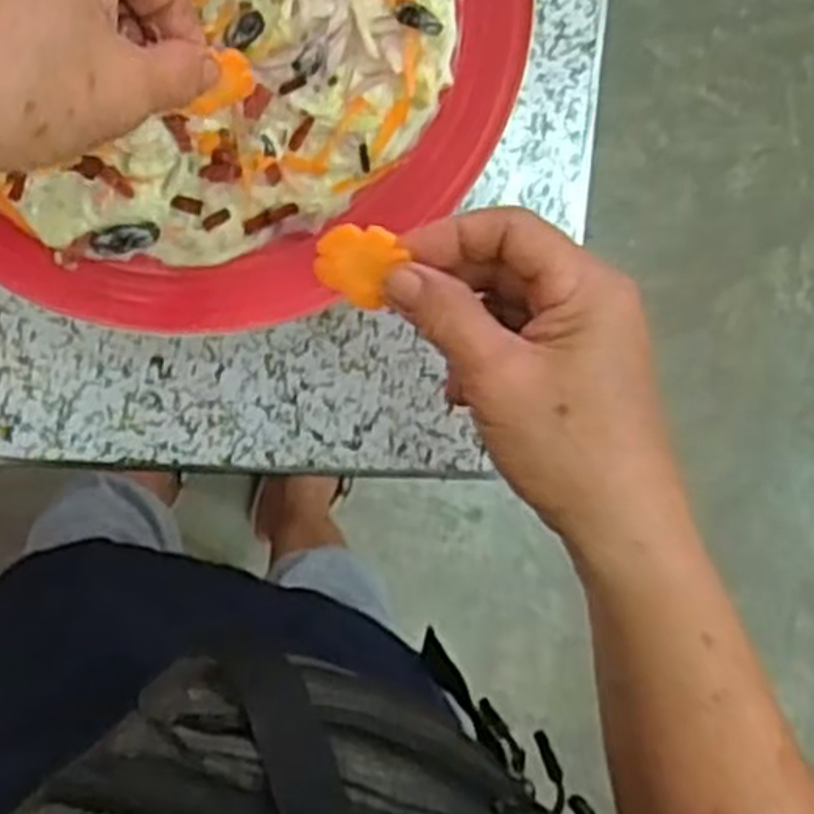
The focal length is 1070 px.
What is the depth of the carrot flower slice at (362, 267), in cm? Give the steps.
Edges: (318, 238), (390, 278)
Physical span ≈ 2.8 cm
Apparent span = √((390 - 318)² + (278 - 238)²) = 82 px
Depth = focal length · physical span / apparent span = 1070 · 2.8 / 82 = 36.5 cm
